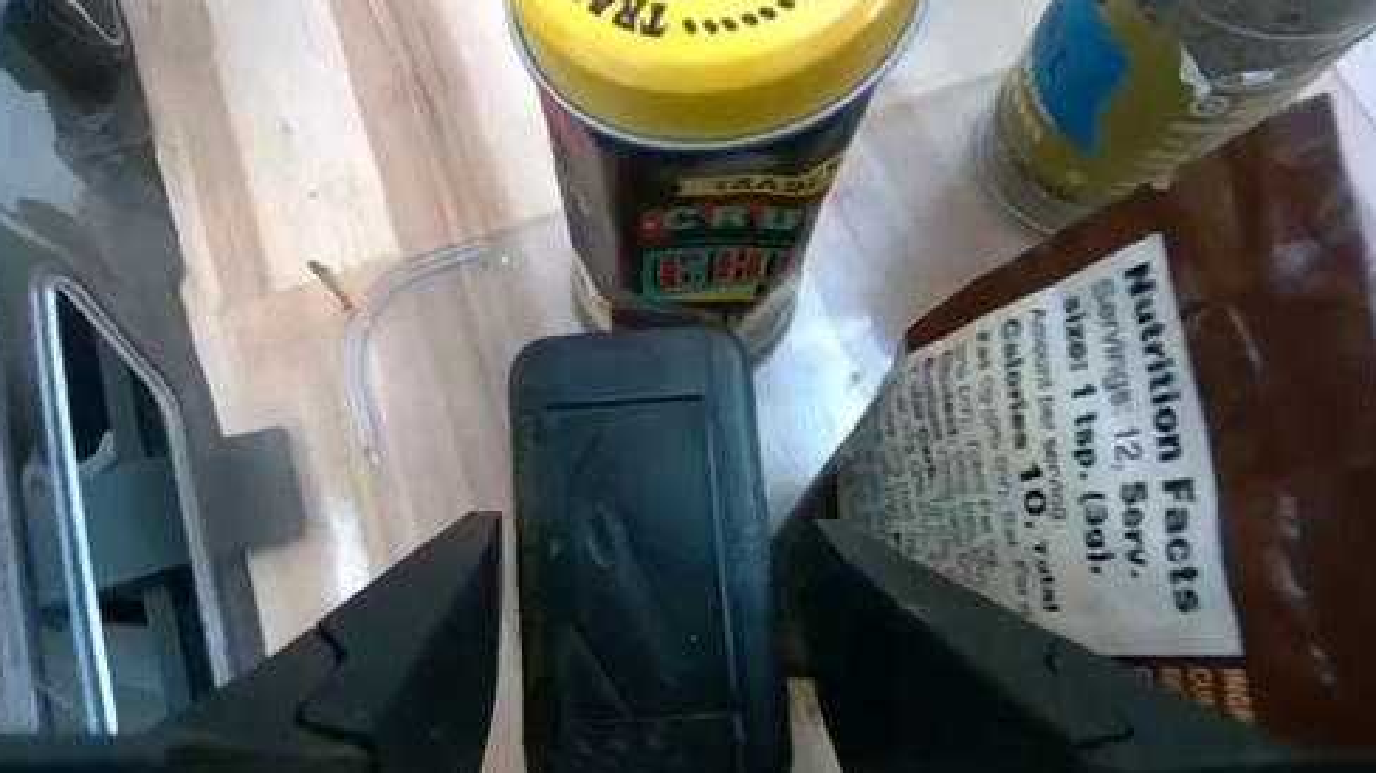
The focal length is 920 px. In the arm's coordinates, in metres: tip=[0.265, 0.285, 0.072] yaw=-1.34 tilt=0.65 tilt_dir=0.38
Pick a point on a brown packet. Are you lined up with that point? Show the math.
Brown packet: pixel (1092, 497)
Spot straight below the gripper: (658, 551)
Gap right in the image ≈ 0.044 m
Gap up in the image ≈ 0.003 m
Image right, in the arm's axes = (cos(yaw), sin(yaw)) = (cos(-1.34), sin(-1.34)) = (0.229, -0.973)
Image up, in the arm's axes = (-sin(yaw), cos(yaw)) = (0.973, 0.229)
Move = gap right · image right + gap up · image up = 0.044 · (0.229, -0.973) + 0.003 · (0.973, 0.229) = (0.013, -0.042) m
Goal = tip + move = (0.265, 0.285) + (0.013, -0.042) = (0.278, 0.243) m
Distance to move = √(0.013² + (-0.042)²) = 0.044 m
Lined up (within 0.02 m)? 0.044 ≥ 0.02, so no
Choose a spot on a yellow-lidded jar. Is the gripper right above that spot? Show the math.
Yellow-lidded jar: pixel (717, 57)
Spot straight below the gripper: (658, 551)
Gap right in the image ≈ 0.008 m
Gap up in the image ≈ 0.046 m
Image right, in the arm's axes = (cos(yaw), sin(yaw)) = (cos(-1.34), sin(-1.34)) = (0.229, -0.973)
Image up, in the arm's axes = (-sin(yaw), cos(yaw)) = (0.973, 0.229)
Move = gap right · image right + gap up · image up = 0.008 · (0.229, -0.973) + 0.046 · (0.973, 0.229) = (0.047, 0.003) m
Goal = tip + move = (0.265, 0.285) + (0.047, 0.003) = (0.312, 0.288) m
Distance to move = √(0.047² + 0.003²) = 0.047 m
Lined up (within 0.02 m)? 0.047 ≥ 0.02, so no
